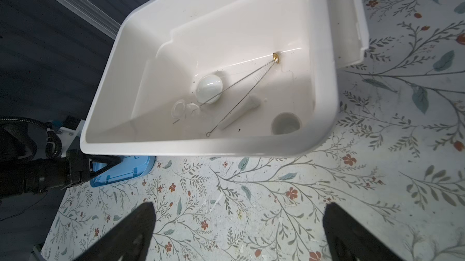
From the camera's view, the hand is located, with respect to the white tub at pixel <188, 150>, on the right.
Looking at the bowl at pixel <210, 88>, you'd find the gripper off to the right in this shot.
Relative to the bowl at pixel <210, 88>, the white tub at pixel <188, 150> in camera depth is closer.
